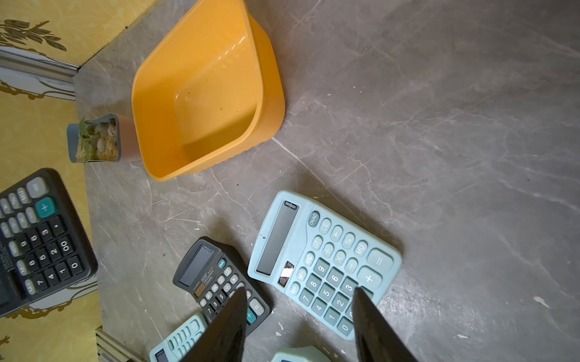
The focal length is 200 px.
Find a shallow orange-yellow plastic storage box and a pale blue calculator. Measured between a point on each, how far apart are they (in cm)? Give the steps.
Shallow orange-yellow plastic storage box: pixel (208, 96), depth: about 33.2 cm
Pale blue calculator: pixel (317, 257), depth: about 23.5 cm
Difference across the image: about 27.0 cm
Depth difference = 33.2 - 23.5 = 9.7 cm
Total distance = sqrt(difference across the image^2 + depth difference^2) = sqrt(27.0^2 + 9.7^2) = 28.7 cm
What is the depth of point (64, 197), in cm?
22.0
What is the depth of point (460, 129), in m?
0.185
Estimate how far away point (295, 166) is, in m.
0.268
